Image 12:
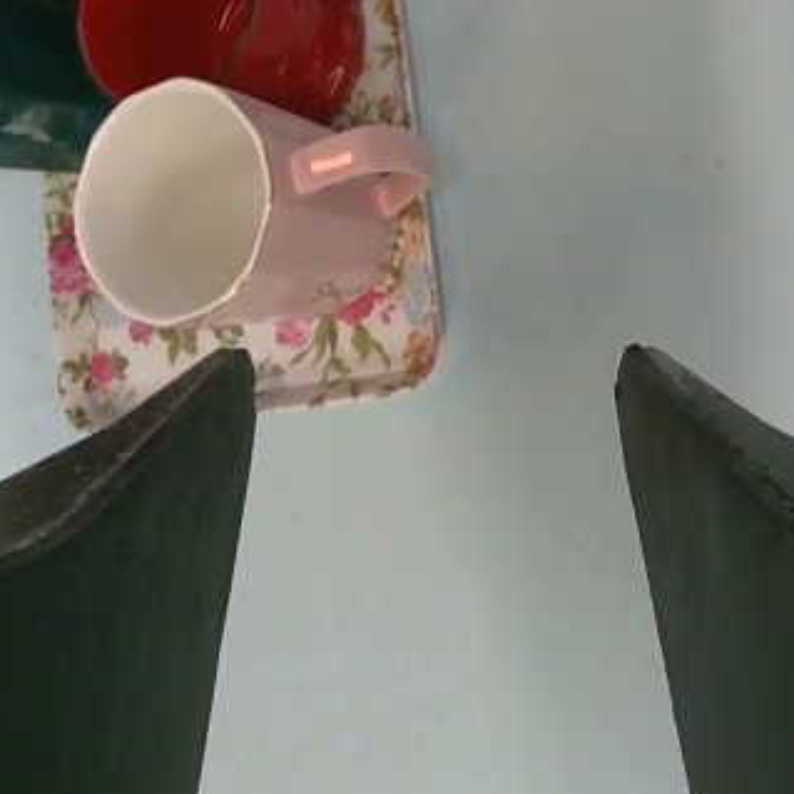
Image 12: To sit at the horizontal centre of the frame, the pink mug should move right.
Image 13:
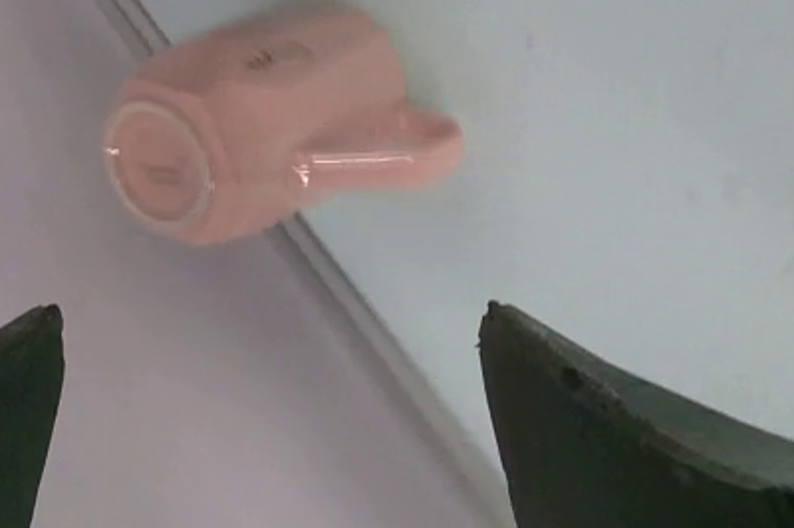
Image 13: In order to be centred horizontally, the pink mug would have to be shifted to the right.
